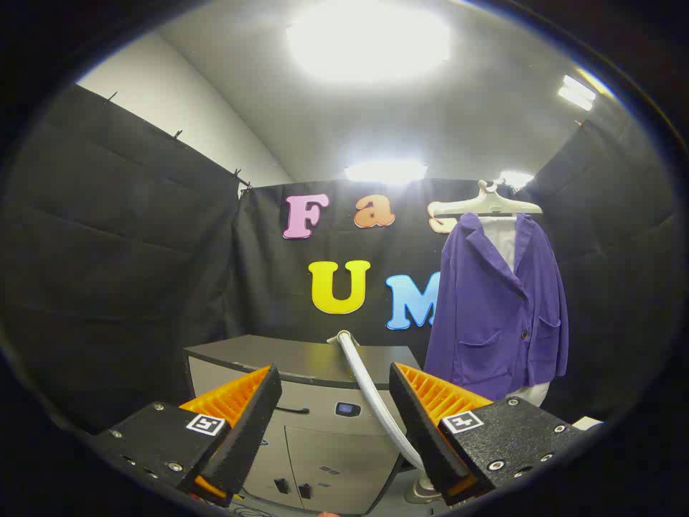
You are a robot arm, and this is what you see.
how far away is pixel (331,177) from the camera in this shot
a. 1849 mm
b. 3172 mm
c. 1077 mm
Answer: b. 3172 mm
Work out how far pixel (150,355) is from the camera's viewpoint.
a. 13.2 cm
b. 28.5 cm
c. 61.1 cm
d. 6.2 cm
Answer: c. 61.1 cm
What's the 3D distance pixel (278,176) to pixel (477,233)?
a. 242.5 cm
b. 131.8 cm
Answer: a. 242.5 cm
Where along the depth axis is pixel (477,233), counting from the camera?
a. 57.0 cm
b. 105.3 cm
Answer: a. 57.0 cm
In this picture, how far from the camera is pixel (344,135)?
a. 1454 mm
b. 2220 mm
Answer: b. 2220 mm
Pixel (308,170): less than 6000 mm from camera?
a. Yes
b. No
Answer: a. Yes
